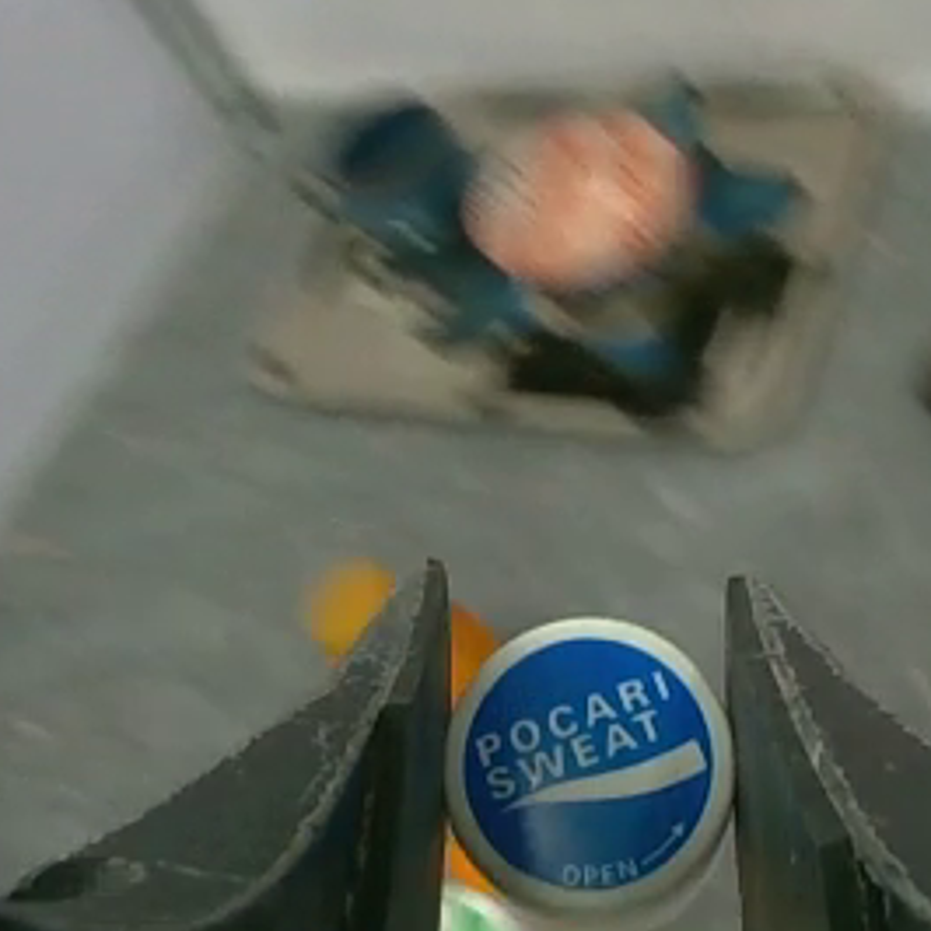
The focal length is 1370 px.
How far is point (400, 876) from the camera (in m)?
0.074
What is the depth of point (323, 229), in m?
0.901
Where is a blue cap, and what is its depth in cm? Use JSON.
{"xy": [593, 768], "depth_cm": 11.5}
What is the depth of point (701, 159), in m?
0.744
